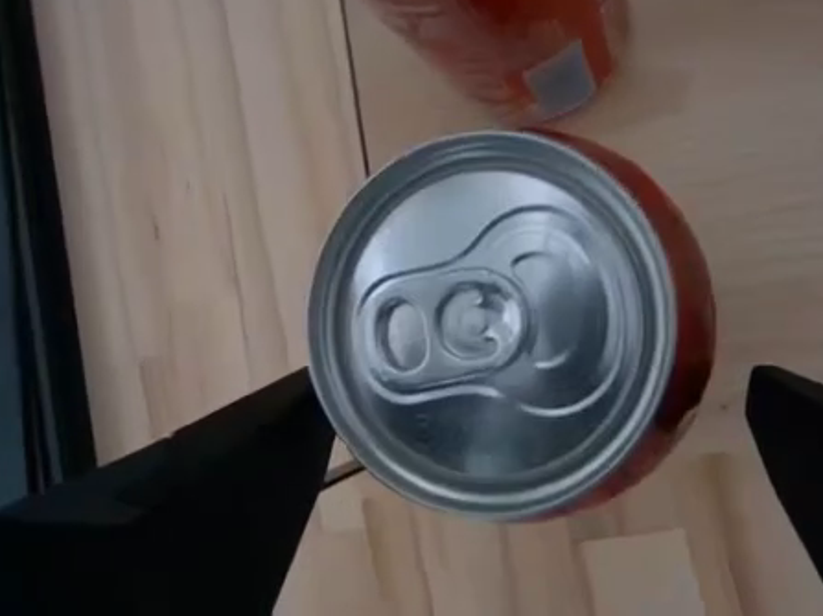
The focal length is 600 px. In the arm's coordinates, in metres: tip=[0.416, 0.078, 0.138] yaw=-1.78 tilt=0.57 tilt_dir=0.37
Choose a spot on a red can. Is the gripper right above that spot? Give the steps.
Red can: at (512, 322)
Going straight down, the gripper lands at: (552, 394)
Gap right in the image: about 0.001 m
Gap up in the image: about 0.011 m
Image right, in the arm's axes = (cos(yaw), sin(yaw)) = (cos(-1.78), sin(-1.78)) = (-0.208, -0.978)
Image up, in the arm's axes = (-sin(yaw), cos(yaw)) = (0.978, -0.208)
Move = gap right * image right + gap up * image up = 0.001 * (-0.208, -0.978) + 0.011 * (0.978, -0.208) = (0.011, -0.003) m
Target = tip + move = (0.416, 0.078) + (0.011, -0.003) = (0.427, 0.075) m
Length of the move = sqrt(0.011^2 + (-0.003)^2) = 0.011 m
Lined up (within 0.02 m)? 0.011 < 0.02, so yes
